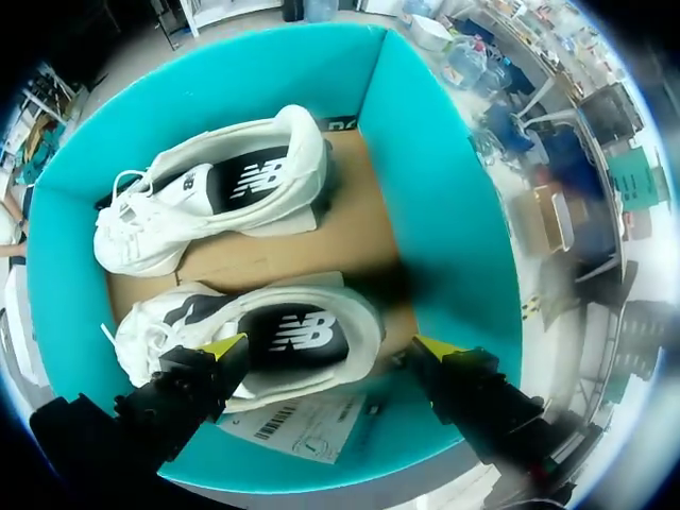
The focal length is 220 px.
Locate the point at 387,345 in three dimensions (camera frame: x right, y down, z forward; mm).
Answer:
(60, 96, 228)

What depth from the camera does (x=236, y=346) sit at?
3.68 inches

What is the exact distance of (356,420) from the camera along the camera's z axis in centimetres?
13.0

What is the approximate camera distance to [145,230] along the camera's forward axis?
0.421 feet

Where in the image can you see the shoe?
[286,329]

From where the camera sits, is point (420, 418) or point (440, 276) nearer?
point (420, 418)

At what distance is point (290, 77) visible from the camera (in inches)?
5.66

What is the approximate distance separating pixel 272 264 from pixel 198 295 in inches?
3.30

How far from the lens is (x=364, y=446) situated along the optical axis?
0.327ft

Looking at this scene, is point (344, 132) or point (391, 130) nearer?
point (391, 130)

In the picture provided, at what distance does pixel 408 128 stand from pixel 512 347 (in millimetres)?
168

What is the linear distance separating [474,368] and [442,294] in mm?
113

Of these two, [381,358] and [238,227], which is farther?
[381,358]

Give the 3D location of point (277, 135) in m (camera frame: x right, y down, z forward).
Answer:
(-0.043, -0.097, 0.156)

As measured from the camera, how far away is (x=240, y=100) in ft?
0.503

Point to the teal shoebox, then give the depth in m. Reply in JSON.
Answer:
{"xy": [425, 159], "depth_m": 0.141}

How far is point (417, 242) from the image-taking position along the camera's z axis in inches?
7.58

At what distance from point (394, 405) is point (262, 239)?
198 mm

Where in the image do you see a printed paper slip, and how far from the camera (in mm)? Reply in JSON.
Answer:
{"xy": [302, 424], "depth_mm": 132}

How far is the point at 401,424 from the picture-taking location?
113 millimetres
